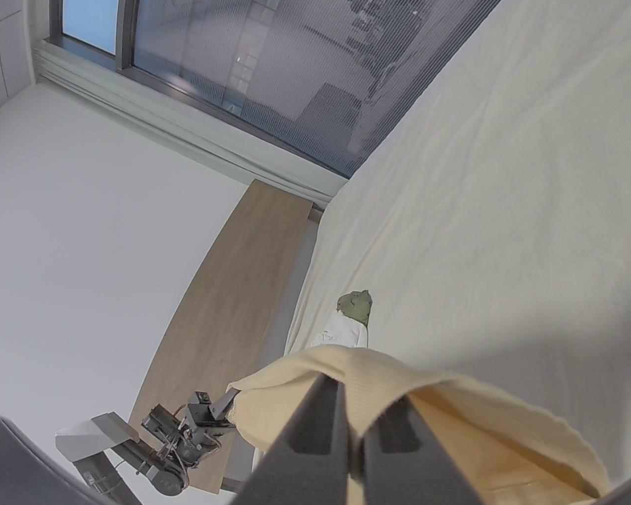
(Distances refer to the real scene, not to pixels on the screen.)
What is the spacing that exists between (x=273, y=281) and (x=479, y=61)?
117.2cm

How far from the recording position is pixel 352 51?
3.044 ft

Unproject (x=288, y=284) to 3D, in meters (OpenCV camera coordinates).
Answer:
(-0.136, 0.158, 1.289)

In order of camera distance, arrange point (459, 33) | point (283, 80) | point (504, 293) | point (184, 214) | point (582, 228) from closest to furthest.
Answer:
point (582, 228) < point (504, 293) < point (459, 33) < point (283, 80) < point (184, 214)

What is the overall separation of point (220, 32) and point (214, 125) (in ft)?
1.549

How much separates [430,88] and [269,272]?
3.443 feet

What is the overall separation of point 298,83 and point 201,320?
1.180 m

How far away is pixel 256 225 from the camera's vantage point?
1.340 meters

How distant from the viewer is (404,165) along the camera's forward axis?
2.306 ft

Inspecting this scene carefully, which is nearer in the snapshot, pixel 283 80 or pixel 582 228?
pixel 582 228

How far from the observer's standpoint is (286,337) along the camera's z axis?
1156 mm

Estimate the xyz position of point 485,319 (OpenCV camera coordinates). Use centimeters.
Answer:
(21.0, 9.0, 27.9)

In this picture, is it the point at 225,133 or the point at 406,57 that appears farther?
the point at 225,133

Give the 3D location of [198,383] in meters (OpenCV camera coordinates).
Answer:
(-0.467, 0.517, 0.939)

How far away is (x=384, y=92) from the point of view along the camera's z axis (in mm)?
1052

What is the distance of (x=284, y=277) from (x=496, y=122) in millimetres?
1081

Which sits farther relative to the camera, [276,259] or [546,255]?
[276,259]

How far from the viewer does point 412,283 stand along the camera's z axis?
0.460 m

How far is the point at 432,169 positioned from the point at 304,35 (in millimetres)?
926

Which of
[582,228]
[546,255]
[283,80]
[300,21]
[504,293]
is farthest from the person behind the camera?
[283,80]

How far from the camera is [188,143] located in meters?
1.341

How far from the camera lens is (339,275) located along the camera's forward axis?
2.746 ft

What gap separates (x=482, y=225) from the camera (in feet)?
1.100
